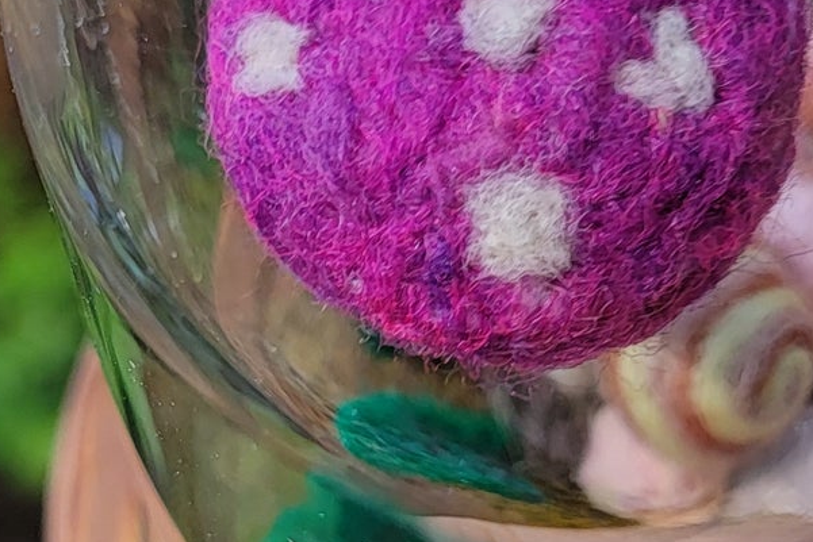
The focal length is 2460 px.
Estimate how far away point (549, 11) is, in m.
0.126
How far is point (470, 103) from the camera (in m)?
0.126
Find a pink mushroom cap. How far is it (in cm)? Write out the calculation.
Position in the image: (513, 93)
Edge pixels: (215, 142), (805, 38)
Size in the image = sqrt((805 - 215)^2 + (142 - 38)^2) = 599 px
Real size: about 3.1 cm
Depth = focal length * real size / size in the image = 2460 * 3.1 / 599 = 12.7 cm
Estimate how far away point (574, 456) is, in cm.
15.2
